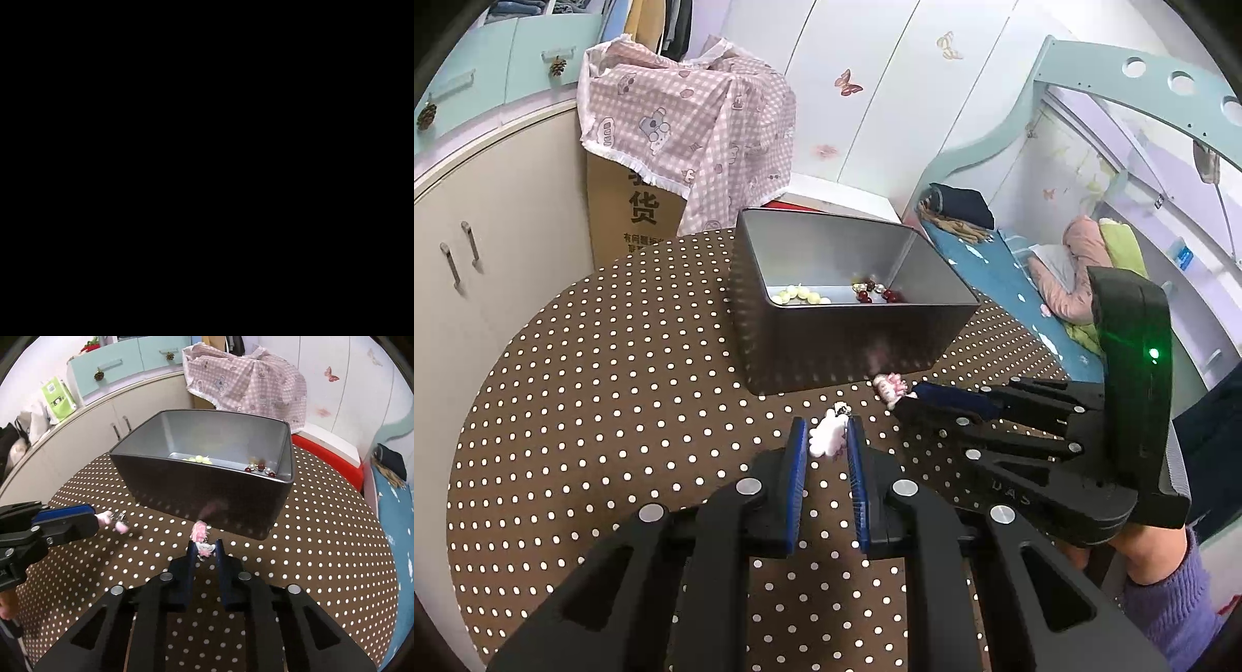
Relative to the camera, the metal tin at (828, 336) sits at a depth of 6.2 inches.
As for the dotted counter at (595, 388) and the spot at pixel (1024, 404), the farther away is the spot at pixel (1024, 404).
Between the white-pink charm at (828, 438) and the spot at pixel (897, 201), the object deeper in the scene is the spot at pixel (897, 201).
